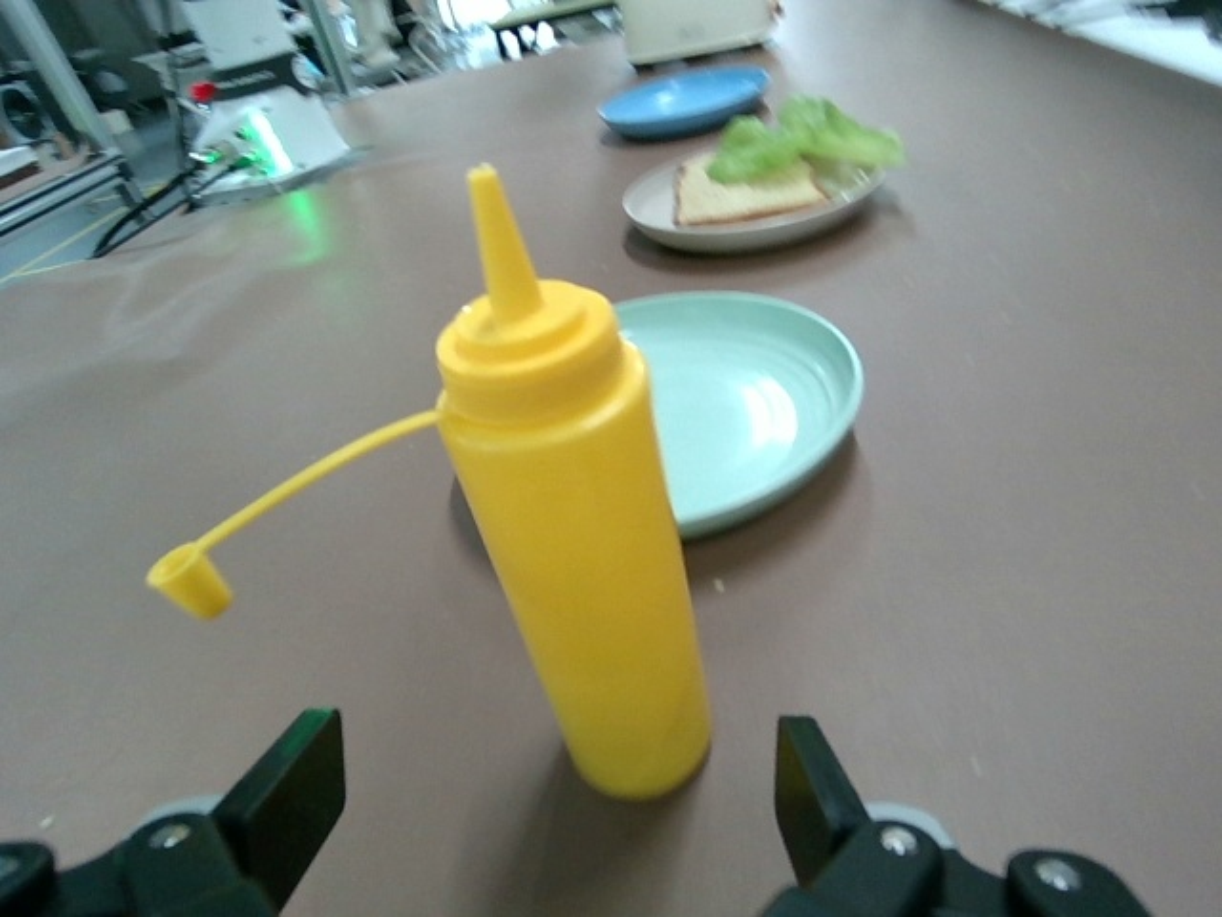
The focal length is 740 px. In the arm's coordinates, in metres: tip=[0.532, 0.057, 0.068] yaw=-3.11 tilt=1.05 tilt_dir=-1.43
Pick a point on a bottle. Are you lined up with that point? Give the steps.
Bottle: at (545, 411)
Spot straight below the gripper: (630, 873)
Gap right in the picture ≈ 0.013 m, ignoring height (the point only appears left of the landing spot because of the viewpoint)
Gap up in the picture ≈ 0.023 m
Picture right, in the arm's axes = (cos(yaw), sin(yaw)) = (cos(-3.11), sin(-3.11)) = (-1.000, -0.032)
Picture up, in the arm's axes = (-sin(yaw), cos(yaw)) = (0.032, -1.000)
Move = gap right × picture right + gap up × picture up = 0.013 × (-1.000, -0.032) + 0.023 × (0.032, -1.000) = (-0.012, -0.023) m
Target = tip + move = (0.532, 0.057) + (-0.012, -0.023) = (0.520, 0.034) m
Length of the move = √((-0.012)² + (-0.023)²) = 0.026 m
Lined up (within 0.02 m)? 0.026 ≥ 0.02, so no
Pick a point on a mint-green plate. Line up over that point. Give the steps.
Mint-green plate: at (757, 377)
Spot straight below the gripper: (630, 873)
Gap right in the picture ≈ 0.077 m
Gap up in the picture ≈ 0.238 m
Picture right, in the arm's axes = (cos(yaw), sin(yaw)) = (cos(-3.11), sin(-3.11)) = (-1.000, -0.032)
Picture up, in the arm's axes = (-sin(yaw), cos(yaw)) = (0.032, -1.000)
Move = gap right × picture right + gap up × picture up = 0.077 × (-1.000, -0.032) + 0.238 × (0.032, -1.000) = (-0.069, -0.240) m
Target = tip + move = (0.532, 0.057) + (-0.069, -0.240) = (0.463, -0.183) m
Length of the move = √((-0.069)² + (-0.240)²) = 0.250 m
Lined up to begin with (within 0.02 m)? 0.250 ≥ 0.02, so no
